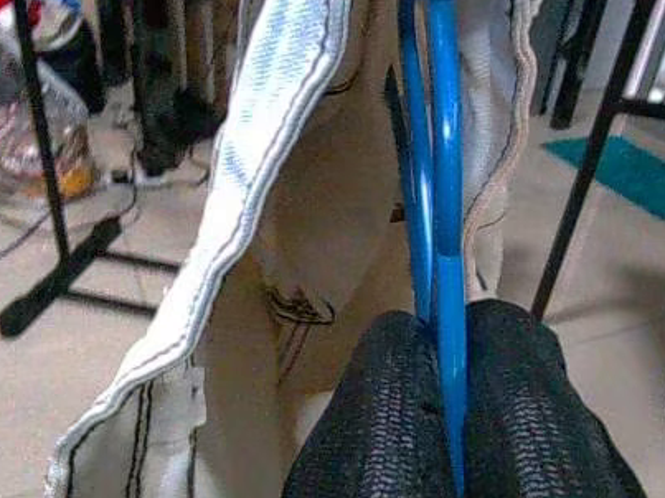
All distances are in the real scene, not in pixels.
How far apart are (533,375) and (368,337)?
19 millimetres

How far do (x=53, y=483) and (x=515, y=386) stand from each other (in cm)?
5.6

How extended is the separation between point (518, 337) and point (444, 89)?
0.035m

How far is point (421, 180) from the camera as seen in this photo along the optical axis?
87 mm

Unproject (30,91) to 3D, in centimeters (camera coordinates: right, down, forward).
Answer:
(-43.7, -22.9, 101.1)

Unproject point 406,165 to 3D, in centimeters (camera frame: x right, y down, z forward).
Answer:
(1.0, -1.2, 9.3)

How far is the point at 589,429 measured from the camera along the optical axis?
6.5 cm

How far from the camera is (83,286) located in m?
1.141

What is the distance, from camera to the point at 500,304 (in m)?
0.086

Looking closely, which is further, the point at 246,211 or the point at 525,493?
the point at 246,211

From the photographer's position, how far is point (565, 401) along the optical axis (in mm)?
67

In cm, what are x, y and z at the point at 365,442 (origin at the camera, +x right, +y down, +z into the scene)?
(0.3, 1.8, 6.3)

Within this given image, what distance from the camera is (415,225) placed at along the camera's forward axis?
0.308 feet

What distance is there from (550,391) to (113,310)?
109.5 centimetres

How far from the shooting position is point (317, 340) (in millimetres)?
162

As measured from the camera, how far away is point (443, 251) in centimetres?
8.2

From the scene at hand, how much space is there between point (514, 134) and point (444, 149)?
2.6 centimetres

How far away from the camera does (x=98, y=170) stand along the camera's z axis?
136.6 cm

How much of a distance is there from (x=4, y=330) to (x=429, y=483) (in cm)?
110.2
